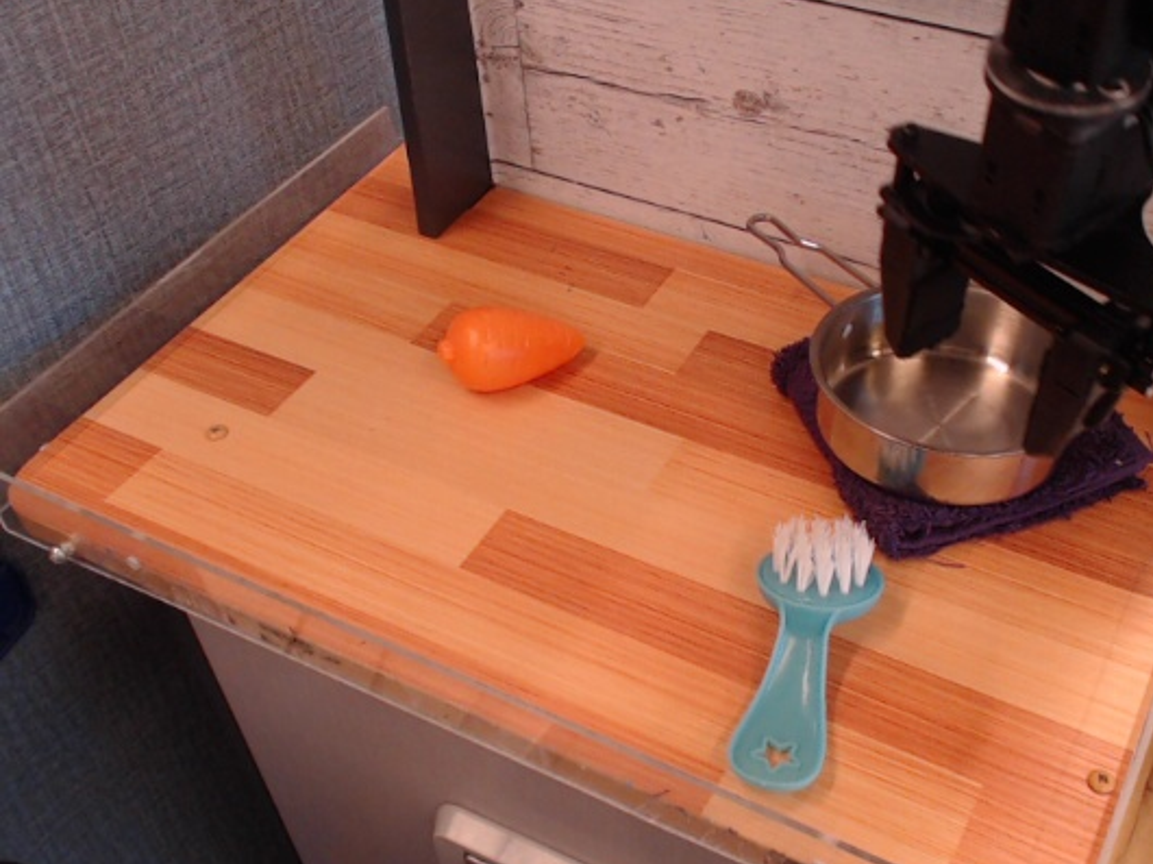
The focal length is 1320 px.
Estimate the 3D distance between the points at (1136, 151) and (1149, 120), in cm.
0.9
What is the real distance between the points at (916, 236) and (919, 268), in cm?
1.3
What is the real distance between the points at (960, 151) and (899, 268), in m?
0.04
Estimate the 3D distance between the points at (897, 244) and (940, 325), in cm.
4.2
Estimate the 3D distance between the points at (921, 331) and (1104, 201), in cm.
7.9
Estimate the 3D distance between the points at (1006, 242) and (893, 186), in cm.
5.5
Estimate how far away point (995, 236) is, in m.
0.35
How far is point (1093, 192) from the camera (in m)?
0.34
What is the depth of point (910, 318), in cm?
40.4
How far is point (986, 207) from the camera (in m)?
0.35
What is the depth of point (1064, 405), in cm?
36.3
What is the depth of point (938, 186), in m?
0.37
